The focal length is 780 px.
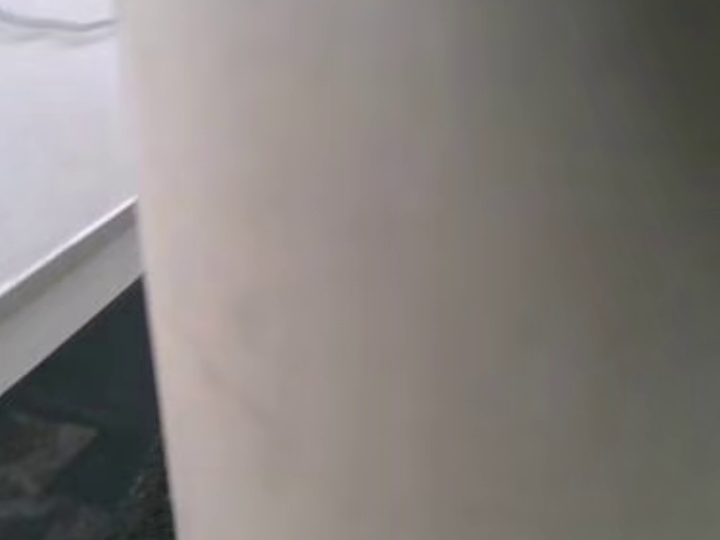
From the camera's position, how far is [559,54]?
4.1 cm

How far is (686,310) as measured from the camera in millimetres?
45

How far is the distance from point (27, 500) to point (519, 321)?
373 mm

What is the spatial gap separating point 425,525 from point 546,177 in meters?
0.025

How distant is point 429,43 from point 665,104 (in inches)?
0.50

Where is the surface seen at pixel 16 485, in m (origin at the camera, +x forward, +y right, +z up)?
(0.370, -0.170, -0.107)

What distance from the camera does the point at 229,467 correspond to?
2.24 inches

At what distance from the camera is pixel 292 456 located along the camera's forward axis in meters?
0.053

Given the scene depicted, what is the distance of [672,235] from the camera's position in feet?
0.145

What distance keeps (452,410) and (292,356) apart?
11 millimetres

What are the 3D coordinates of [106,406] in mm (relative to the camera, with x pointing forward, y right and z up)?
(429, -143, -78)

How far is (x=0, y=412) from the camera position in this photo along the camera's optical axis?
16.70 inches

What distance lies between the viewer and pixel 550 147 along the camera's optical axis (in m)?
0.043

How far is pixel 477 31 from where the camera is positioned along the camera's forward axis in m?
0.042

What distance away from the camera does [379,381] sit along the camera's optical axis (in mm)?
49

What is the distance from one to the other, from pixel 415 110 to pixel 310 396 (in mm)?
20

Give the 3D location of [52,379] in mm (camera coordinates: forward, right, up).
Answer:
(454, -184, -66)

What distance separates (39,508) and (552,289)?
1.213 ft
